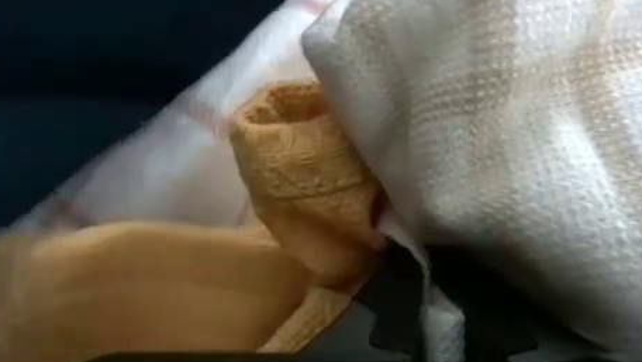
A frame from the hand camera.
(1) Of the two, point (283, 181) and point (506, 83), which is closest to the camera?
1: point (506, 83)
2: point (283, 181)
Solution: 1: point (506, 83)
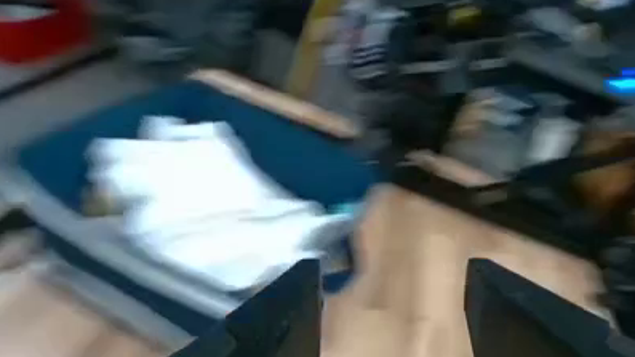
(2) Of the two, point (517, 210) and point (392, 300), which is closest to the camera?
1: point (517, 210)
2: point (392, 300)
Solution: 2: point (392, 300)
